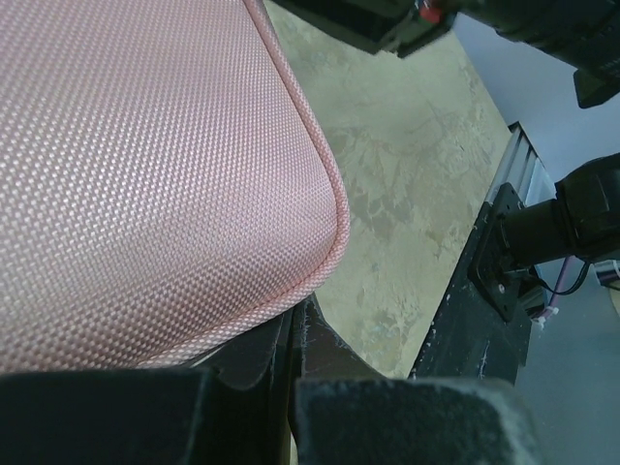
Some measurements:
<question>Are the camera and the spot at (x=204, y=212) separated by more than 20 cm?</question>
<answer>nope</answer>
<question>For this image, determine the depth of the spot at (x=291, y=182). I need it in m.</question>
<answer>The depth is 0.12 m.</answer>
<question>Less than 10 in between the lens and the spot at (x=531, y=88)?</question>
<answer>nope</answer>
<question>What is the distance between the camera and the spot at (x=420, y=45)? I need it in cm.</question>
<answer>16 cm.</answer>
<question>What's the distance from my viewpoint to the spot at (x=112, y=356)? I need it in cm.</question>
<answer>Roughly 8 cm.</answer>
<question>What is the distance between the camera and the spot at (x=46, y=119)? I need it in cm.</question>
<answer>The camera is 8 cm from the spot at (x=46, y=119).</answer>
